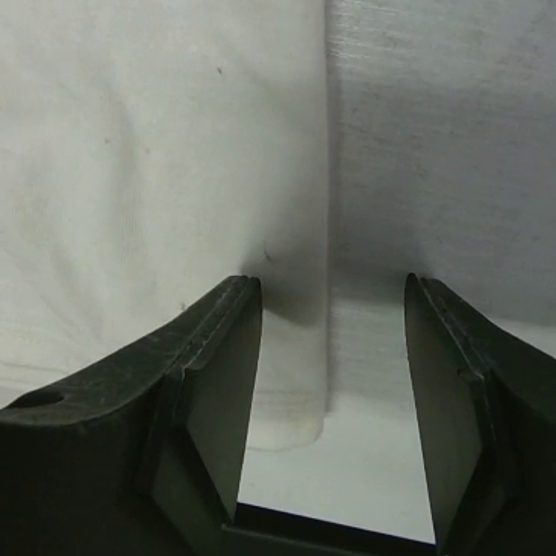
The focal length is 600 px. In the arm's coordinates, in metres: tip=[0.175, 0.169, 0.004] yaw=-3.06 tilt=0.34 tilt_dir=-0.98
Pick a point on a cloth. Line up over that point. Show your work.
Cloth: at (88, 73)
Going straight down, the gripper lands at: (324, 271)
Gap right in the image ≈ -0.054 m
Gap up in the image ≈ 0.049 m
Image right, in the arm's axes = (cos(yaw), sin(yaw)) = (cos(-3.06), sin(-3.06)) = (-0.997, -0.082)
Image up, in the arm's axes = (-sin(yaw), cos(yaw)) = (0.082, -0.997)
Move = gap right × image right + gap up × image up = -0.054 × (-0.997, -0.082) + 0.049 × (0.082, -0.997) = (0.058, -0.044) m
New position = tip + move = (0.175, 0.169) + (0.058, -0.044) = (0.233, 0.125) m
Length of the move = √(0.058² + (-0.044)²) = 0.073 m
Lined up to begin with (within 0.02 m)? 0.073 ≥ 0.02, so no
